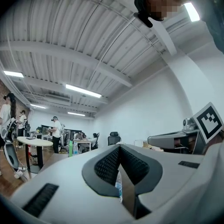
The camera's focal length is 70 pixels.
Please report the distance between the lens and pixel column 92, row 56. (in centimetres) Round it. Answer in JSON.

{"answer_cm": 151}

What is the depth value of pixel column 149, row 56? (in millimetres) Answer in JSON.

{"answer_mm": 1386}

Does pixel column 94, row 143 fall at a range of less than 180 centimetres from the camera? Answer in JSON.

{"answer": false}

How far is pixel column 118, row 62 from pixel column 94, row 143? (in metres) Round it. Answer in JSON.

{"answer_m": 3.79}

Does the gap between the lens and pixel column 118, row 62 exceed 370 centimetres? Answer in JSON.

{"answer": false}

